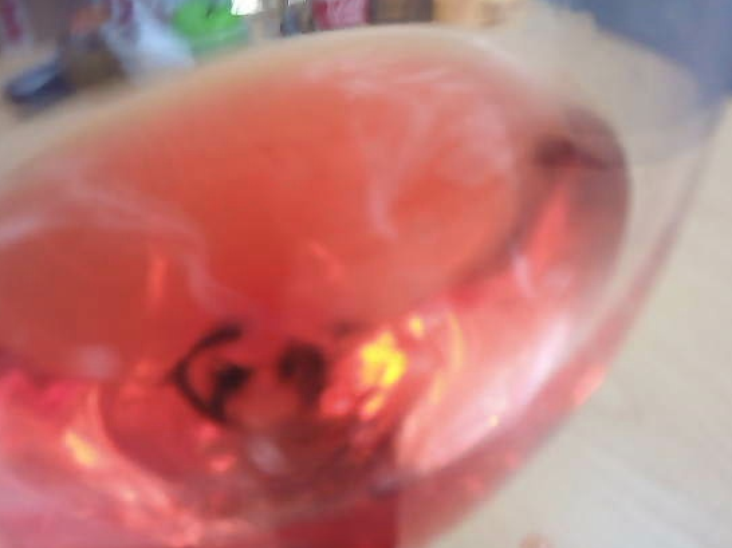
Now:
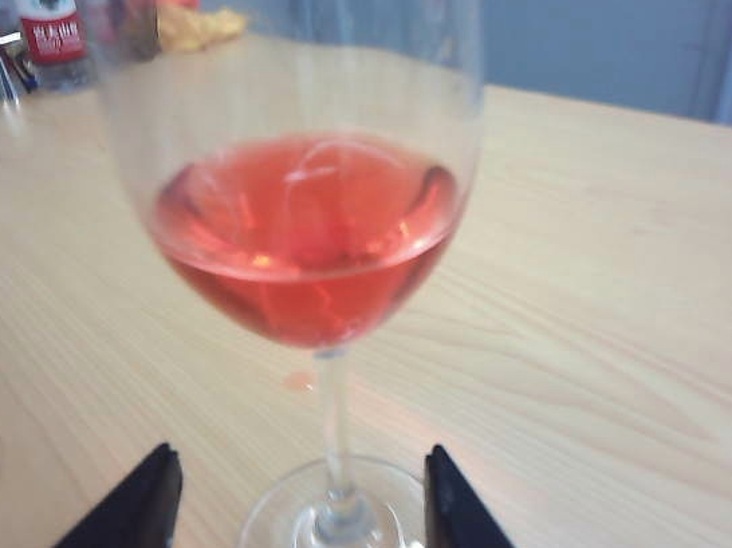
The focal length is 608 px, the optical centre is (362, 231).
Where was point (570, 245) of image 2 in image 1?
out of view
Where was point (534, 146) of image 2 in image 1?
out of view
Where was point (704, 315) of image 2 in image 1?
out of view
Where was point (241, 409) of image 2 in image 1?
out of view
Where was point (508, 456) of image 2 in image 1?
out of view
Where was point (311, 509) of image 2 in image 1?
out of view
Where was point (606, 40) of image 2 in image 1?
out of view
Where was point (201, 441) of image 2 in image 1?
out of view
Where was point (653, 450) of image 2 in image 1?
out of view
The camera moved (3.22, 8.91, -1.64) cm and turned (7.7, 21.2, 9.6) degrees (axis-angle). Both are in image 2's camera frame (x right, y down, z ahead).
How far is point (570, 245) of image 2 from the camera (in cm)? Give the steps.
Match in image 1: out of view, so can't triangulate
Depth ≈ 39.4 cm
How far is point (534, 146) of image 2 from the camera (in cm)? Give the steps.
Match in image 1: out of view, so can't triangulate
Depth ≈ 55.7 cm
